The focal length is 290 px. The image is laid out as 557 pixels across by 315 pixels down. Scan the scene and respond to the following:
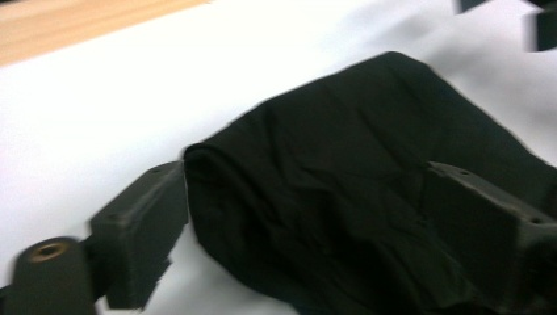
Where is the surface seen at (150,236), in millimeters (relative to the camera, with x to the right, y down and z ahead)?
(-31, 19, 69)

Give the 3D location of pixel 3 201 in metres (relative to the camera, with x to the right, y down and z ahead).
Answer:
(-0.135, 0.021, 0.139)

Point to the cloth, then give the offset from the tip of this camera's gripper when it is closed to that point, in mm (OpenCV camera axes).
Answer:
(367,183), offset (40, 7, 45)

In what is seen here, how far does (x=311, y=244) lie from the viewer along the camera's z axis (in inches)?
5.21

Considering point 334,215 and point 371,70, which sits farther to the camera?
point 371,70

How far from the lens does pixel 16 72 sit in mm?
177

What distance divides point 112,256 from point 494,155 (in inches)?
9.40

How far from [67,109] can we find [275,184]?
138 millimetres

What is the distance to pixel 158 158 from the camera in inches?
6.56

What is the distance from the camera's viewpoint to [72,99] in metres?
0.18

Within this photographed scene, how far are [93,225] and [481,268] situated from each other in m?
0.09

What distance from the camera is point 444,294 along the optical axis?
0.410ft

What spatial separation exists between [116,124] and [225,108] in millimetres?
68

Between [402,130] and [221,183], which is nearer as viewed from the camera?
[221,183]

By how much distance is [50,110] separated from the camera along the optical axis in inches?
6.64

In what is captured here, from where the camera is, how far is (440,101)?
0.719 feet

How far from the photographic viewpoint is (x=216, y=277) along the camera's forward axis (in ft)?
0.46

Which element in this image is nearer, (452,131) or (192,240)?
(192,240)
